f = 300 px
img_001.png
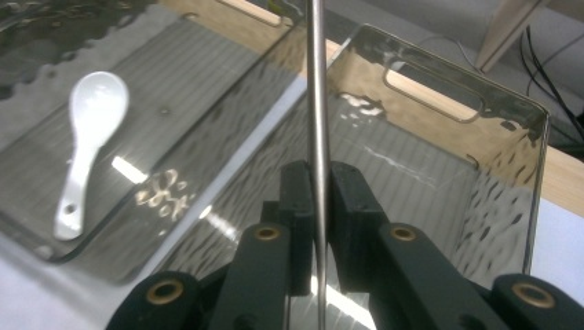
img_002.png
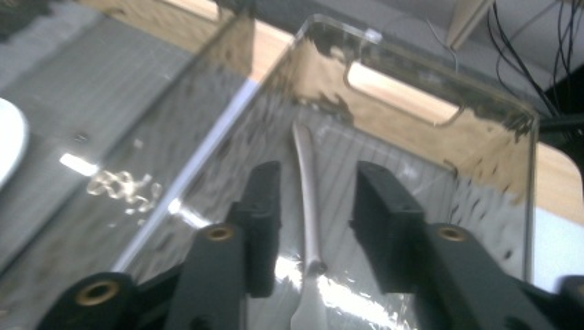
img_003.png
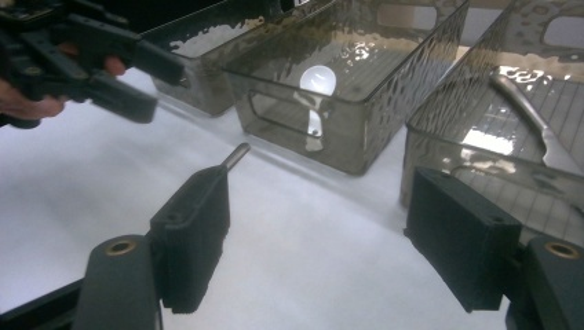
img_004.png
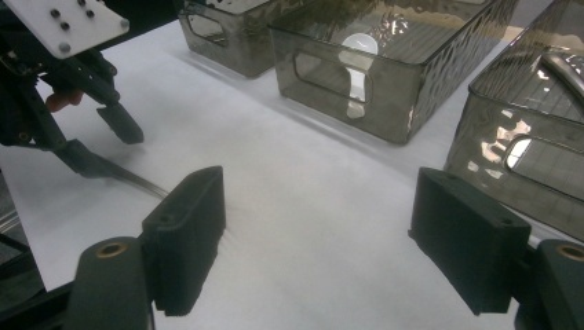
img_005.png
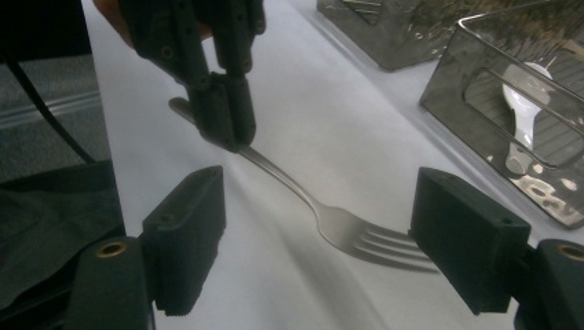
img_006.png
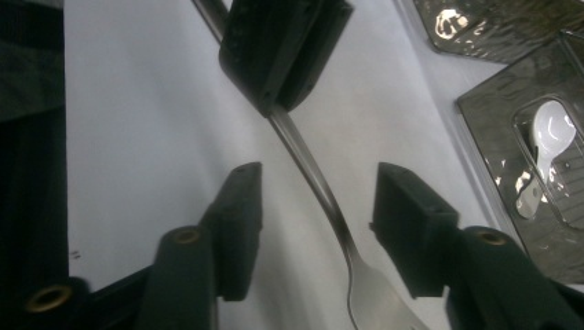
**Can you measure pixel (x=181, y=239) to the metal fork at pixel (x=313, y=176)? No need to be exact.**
5 cm

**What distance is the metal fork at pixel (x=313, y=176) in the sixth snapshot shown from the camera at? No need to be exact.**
11 cm

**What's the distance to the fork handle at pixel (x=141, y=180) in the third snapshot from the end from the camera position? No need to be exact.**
26 cm

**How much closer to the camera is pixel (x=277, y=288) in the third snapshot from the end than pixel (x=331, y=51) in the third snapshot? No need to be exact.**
24 cm

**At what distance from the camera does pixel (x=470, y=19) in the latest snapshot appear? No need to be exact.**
23 cm

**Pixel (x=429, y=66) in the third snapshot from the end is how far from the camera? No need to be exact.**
21 cm

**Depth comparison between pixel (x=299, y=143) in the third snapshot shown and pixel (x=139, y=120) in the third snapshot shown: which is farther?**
Pixel (x=299, y=143) in the third snapshot shown

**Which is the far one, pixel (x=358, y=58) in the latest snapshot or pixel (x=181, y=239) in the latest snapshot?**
Pixel (x=358, y=58) in the latest snapshot

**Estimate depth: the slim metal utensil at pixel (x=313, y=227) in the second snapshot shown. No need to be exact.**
21 cm

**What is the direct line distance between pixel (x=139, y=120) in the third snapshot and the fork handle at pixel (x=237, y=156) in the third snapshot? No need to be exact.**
11 cm

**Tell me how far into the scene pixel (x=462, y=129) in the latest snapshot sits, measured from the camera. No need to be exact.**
23 cm

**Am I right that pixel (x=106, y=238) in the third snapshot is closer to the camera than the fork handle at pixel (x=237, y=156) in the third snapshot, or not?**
Yes

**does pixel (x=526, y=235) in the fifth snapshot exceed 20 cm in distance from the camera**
No

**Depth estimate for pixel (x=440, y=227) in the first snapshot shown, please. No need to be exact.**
25 cm

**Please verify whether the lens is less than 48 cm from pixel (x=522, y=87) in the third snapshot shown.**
Yes

